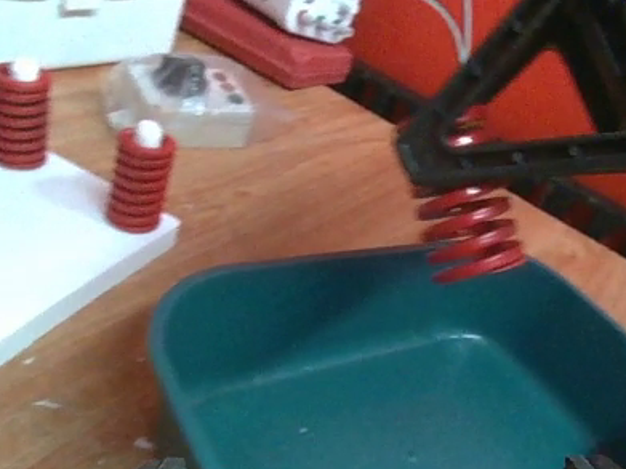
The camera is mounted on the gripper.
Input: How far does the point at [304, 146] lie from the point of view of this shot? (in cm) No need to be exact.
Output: That's 55 centimeters.
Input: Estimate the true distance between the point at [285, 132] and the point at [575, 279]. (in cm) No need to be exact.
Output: ~28 centimeters
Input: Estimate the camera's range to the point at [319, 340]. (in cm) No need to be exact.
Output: It's 31 centimeters away.
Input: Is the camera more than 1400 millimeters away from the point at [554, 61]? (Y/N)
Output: N
